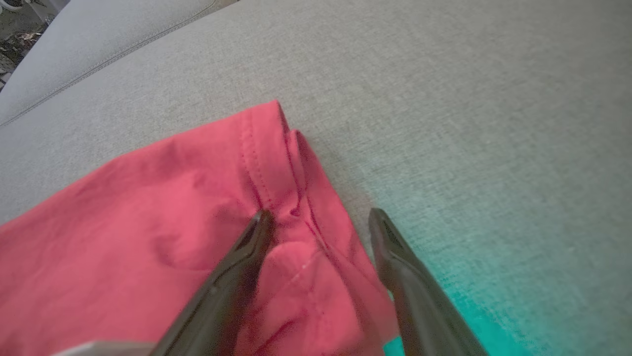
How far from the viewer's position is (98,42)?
41.6 centimetres

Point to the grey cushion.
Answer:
(493, 222)

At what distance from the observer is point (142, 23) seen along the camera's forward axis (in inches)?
16.37

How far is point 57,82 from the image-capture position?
411mm

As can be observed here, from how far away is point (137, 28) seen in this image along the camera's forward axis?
413mm

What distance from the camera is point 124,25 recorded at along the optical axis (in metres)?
0.418

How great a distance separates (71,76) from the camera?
1.345 feet
